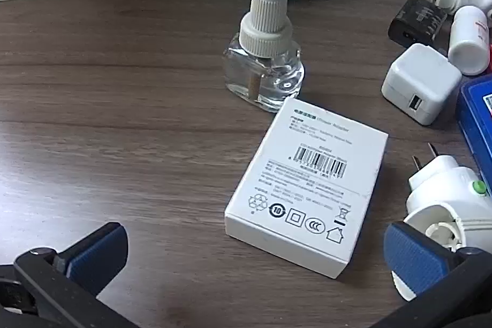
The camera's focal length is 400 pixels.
Input: Set down on a tray, which would leave more free space on it, the ribbed white cap at (x=266, y=29) or the white power adapter box at (x=299, y=203)?
1: the white power adapter box
2: the ribbed white cap
Output: 2
Input: If the white power adapter box at (x=299, y=203) and the ribbed white cap at (x=266, y=29) were moved into a crowded drawer, which would need the larger clear patch, the ribbed white cap at (x=266, y=29) or the white power adapter box at (x=299, y=203)?
1: the ribbed white cap
2: the white power adapter box
Output: 2
